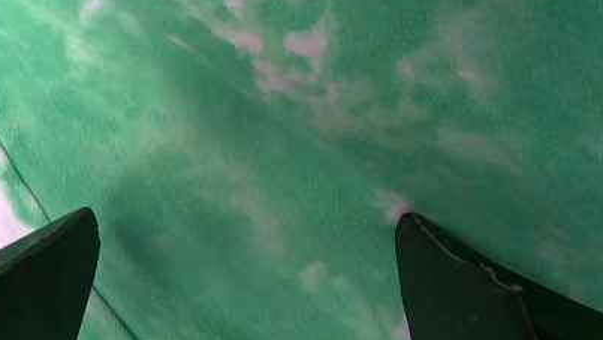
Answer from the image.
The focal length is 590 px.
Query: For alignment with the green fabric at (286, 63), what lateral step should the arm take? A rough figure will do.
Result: right 1 centimetre
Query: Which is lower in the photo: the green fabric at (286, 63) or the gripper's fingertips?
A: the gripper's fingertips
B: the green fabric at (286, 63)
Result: A: the gripper's fingertips
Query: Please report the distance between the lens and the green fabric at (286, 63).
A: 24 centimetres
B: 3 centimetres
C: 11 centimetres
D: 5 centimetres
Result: C: 11 centimetres
